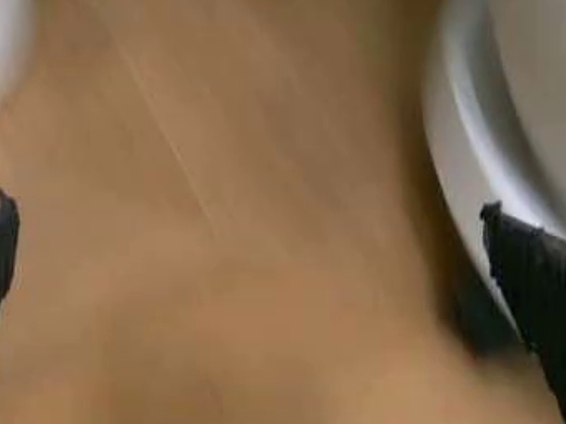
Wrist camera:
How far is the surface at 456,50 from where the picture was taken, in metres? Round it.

0.38 m

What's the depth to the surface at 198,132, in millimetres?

455 mm

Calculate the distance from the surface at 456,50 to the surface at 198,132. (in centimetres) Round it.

20 cm

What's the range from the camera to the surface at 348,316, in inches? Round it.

15 in

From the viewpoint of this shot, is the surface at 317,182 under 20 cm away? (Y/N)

N

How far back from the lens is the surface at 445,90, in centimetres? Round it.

37 cm

